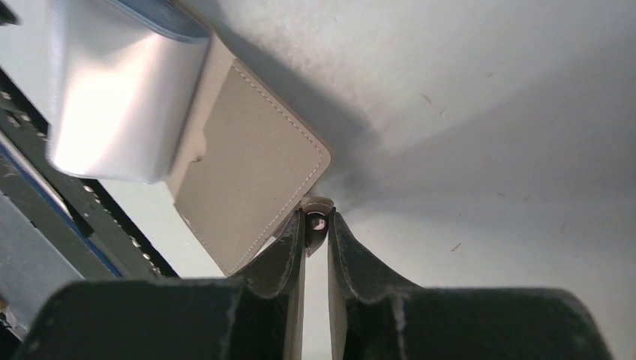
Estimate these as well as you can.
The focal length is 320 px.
Which has the larger depth value, the surface at (38, 116) or the surface at (103, 118)?
The surface at (38, 116), by depth.
What is the distance between the camera and the surface at (586, 220)?
About 12.0 cm from the camera.
Judging by depth only, is the surface at (279, 286) nearer to the viewer than the surface at (616, 163)? (yes/no)
yes
What depth would a depth sensor at the camera report for the surface at (488, 102)?
Depth: 11.4 cm.
Need depth of the surface at (292, 87) from the camera.
Roughly 14.0 cm.
